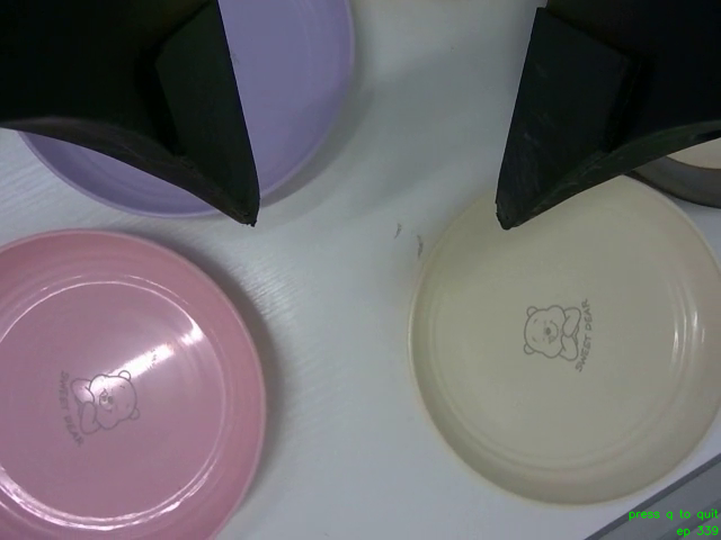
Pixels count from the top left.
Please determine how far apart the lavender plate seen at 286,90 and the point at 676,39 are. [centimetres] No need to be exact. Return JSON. {"answer_cm": 24}
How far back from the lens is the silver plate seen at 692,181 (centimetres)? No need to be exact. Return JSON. {"answer_cm": 26}
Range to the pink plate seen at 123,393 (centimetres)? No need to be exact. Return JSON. {"answer_cm": 26}
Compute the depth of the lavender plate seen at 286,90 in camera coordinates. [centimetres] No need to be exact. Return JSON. {"answer_cm": 27}
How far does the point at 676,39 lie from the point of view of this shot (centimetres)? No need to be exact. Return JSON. {"answer_cm": 7}
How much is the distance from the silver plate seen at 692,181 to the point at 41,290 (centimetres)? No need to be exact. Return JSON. {"answer_cm": 39}
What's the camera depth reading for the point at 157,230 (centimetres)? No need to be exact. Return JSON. {"answer_cm": 26}
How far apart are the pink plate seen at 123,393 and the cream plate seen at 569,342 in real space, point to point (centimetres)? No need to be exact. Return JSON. {"answer_cm": 27}
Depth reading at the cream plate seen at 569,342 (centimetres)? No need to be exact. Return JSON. {"answer_cm": 28}
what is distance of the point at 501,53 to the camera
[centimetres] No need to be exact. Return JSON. {"answer_cm": 28}
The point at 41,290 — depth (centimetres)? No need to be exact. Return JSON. {"answer_cm": 26}
